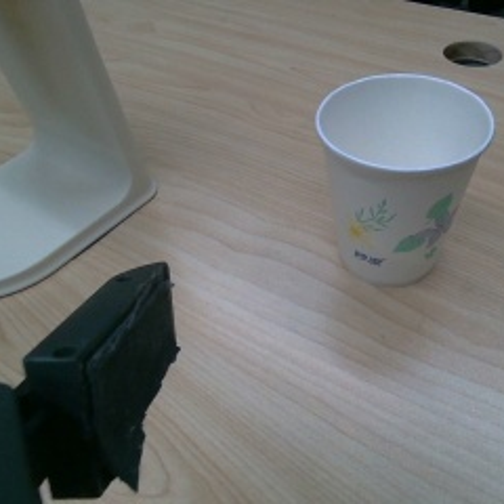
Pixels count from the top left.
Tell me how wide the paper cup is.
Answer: 64 mm.
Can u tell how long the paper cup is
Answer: 94 mm.
